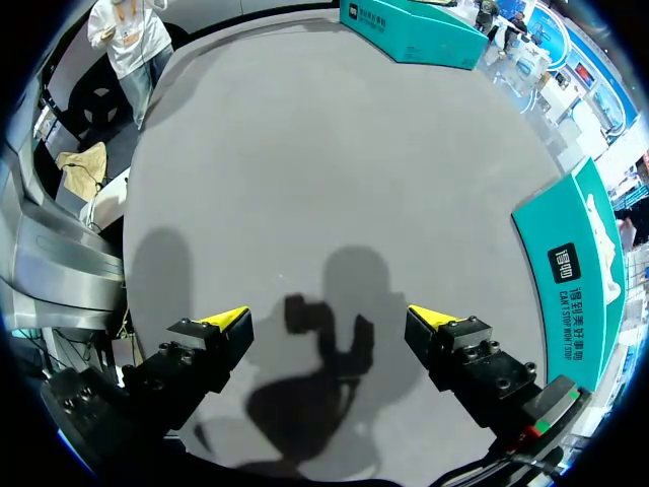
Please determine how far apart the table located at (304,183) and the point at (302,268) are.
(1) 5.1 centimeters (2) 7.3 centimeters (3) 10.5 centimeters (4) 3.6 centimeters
3
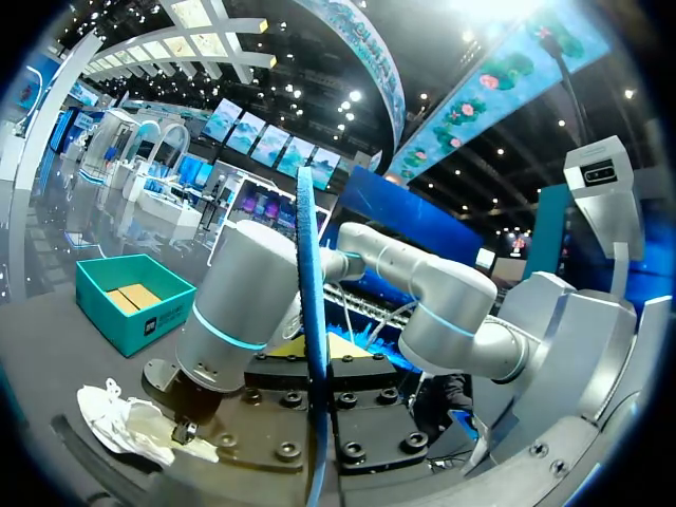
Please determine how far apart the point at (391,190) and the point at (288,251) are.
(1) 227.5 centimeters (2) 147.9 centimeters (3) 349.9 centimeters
1
